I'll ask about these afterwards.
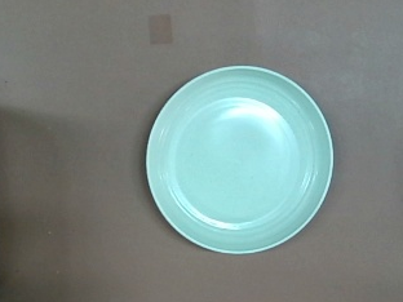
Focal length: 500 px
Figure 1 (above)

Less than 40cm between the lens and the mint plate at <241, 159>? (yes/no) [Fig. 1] no
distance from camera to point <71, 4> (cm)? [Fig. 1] 53.6cm
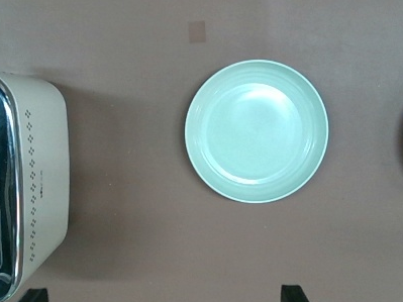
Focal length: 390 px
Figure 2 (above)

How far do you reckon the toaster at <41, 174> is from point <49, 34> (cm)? 21.9cm
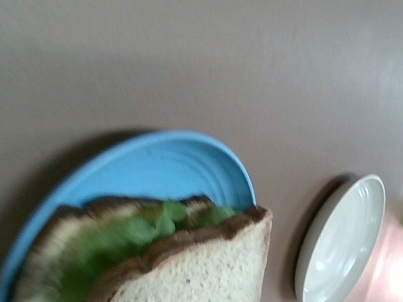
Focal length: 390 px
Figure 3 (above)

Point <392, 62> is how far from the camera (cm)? 48.2cm
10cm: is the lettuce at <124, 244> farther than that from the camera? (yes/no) yes
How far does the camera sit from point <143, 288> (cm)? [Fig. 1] 55.4cm
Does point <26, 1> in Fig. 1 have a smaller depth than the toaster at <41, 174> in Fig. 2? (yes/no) no
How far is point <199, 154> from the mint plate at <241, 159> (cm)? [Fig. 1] 4.7cm
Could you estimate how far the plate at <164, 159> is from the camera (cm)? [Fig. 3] 25.2cm
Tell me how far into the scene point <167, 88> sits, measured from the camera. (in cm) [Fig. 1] 54.8cm
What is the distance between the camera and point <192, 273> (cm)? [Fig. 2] 58.9cm
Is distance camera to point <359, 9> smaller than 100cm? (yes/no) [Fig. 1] yes
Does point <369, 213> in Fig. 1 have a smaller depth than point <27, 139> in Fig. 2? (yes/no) no
